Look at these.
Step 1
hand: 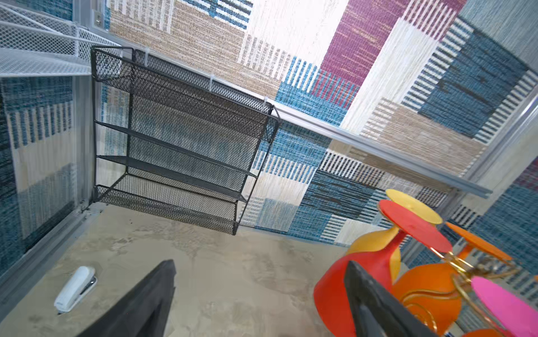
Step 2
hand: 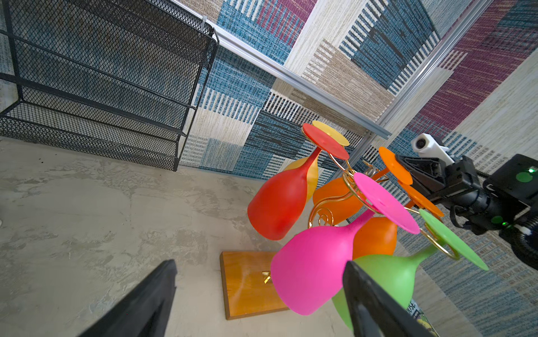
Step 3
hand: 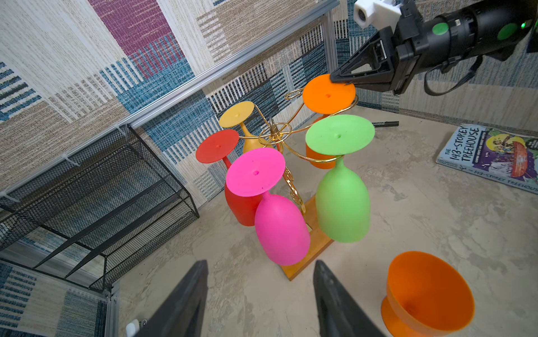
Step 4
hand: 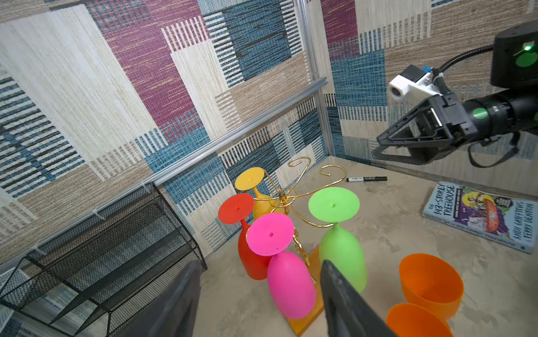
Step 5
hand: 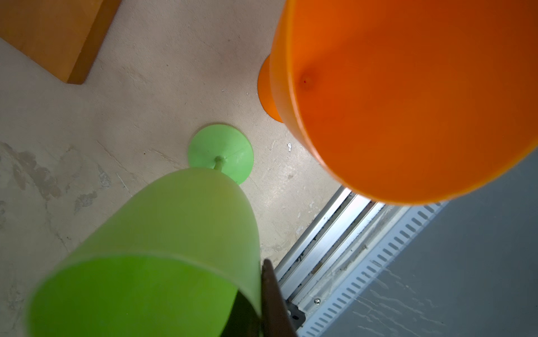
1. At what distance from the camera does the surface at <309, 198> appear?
24.0 centimeters
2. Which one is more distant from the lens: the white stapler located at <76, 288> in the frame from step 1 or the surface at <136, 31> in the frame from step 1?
the surface at <136, 31> in the frame from step 1
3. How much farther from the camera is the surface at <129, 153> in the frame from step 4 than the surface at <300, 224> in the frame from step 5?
31.7 centimeters
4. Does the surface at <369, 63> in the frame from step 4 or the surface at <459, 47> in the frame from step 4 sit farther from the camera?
the surface at <369, 63> in the frame from step 4
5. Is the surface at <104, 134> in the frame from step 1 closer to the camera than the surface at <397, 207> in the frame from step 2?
no
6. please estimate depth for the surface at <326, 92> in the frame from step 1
51.5 centimeters
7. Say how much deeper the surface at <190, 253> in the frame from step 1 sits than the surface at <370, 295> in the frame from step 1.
40.5 centimeters
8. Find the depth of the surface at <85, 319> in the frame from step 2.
27.5 centimeters
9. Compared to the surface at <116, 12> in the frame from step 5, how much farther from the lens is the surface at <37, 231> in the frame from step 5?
6.3 centimeters
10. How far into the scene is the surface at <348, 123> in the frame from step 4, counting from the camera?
88.8 centimeters
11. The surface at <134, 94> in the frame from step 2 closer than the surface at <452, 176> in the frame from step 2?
no
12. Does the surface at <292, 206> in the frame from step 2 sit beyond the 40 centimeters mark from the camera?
no
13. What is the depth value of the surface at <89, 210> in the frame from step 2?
38.6 centimeters
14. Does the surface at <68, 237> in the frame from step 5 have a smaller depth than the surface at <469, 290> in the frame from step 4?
yes
